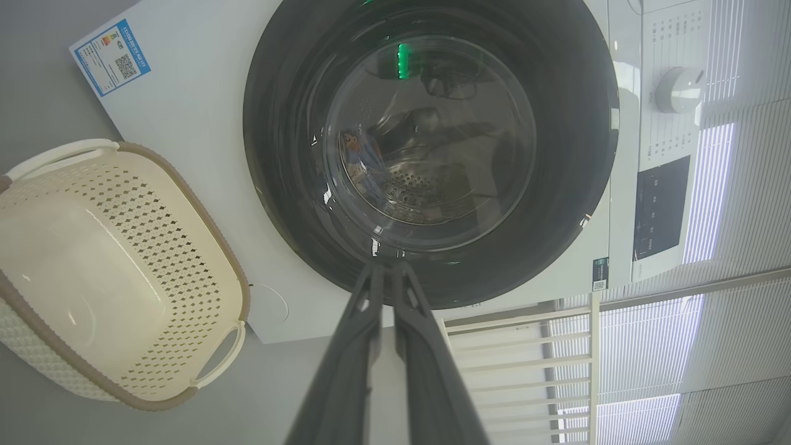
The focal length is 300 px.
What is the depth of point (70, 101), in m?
0.400
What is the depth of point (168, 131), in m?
0.437
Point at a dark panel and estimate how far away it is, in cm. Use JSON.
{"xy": [660, 206], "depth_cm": 42.5}
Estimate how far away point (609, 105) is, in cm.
33.7
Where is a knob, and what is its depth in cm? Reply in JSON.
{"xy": [680, 89], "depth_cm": 34.5}
